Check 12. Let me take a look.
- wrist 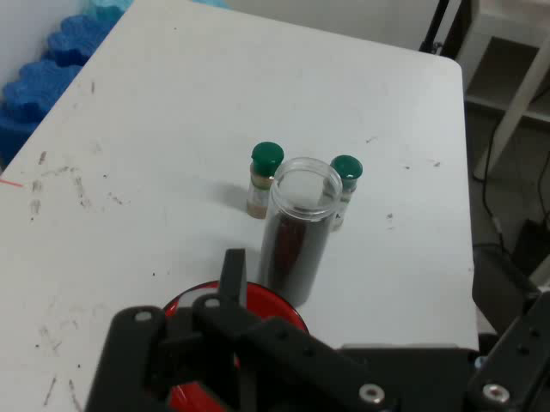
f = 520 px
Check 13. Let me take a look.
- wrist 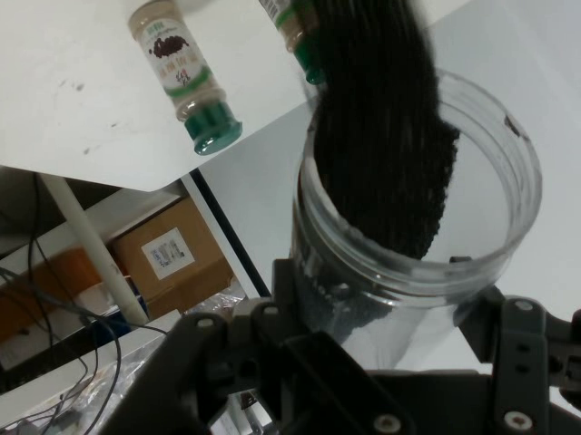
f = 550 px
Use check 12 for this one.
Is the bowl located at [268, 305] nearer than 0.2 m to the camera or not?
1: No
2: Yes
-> 1
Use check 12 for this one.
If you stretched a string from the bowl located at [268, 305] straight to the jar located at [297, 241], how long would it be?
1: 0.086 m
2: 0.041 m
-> 1
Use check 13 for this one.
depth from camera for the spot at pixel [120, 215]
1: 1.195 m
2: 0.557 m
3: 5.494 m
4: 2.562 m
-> 1
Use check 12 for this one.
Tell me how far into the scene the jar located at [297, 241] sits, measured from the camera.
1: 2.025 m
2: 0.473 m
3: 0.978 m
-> 2
